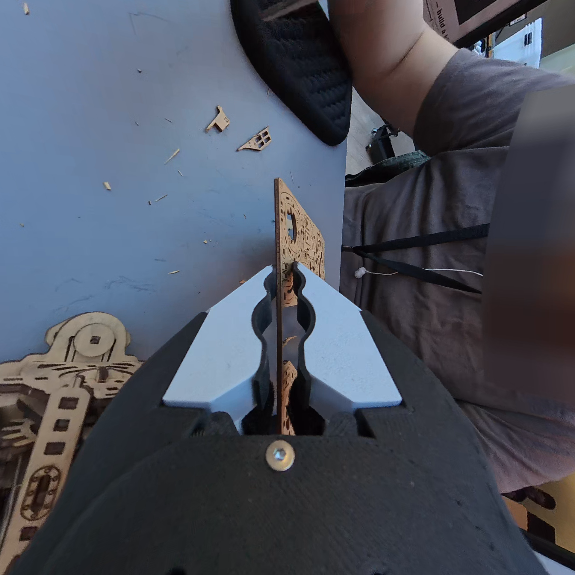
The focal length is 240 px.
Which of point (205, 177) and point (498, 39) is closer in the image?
point (205, 177)

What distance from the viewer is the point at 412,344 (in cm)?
31.5

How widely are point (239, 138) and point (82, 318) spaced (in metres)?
0.18

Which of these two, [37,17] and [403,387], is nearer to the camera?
[403,387]

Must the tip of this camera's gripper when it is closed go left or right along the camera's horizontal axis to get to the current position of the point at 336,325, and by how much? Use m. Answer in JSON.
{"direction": "right", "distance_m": 0.019}

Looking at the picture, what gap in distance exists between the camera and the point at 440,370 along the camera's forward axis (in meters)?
0.30

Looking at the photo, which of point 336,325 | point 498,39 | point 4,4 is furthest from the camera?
point 498,39

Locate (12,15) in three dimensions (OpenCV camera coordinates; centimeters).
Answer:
(-12.8, -12.7, 11.2)

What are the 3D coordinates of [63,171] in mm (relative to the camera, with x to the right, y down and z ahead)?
(-117, -61, 126)

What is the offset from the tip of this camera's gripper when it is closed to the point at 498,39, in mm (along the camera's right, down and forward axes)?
(2781, -3247, 3022)

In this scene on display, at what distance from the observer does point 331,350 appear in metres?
0.08

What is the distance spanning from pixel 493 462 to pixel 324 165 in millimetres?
392

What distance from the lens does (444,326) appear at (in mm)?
297

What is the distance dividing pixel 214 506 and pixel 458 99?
439 millimetres

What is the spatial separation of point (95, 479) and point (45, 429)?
34mm

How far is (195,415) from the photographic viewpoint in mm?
62

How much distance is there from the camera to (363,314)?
0.307ft

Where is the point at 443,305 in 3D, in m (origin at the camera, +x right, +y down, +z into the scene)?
(0.194, 0.022, 0.299)

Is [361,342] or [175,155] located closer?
[361,342]

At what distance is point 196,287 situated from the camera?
18.1 cm

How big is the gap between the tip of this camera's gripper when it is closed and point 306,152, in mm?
191

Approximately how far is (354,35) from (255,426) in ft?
1.42

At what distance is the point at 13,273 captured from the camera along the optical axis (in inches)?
4.46

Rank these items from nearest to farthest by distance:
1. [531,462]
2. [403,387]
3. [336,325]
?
[403,387]
[336,325]
[531,462]

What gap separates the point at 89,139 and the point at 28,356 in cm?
11.6

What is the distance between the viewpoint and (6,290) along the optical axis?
112 mm

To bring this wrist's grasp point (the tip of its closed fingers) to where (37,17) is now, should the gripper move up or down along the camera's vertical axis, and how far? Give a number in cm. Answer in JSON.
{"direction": "up", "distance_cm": 11.8}
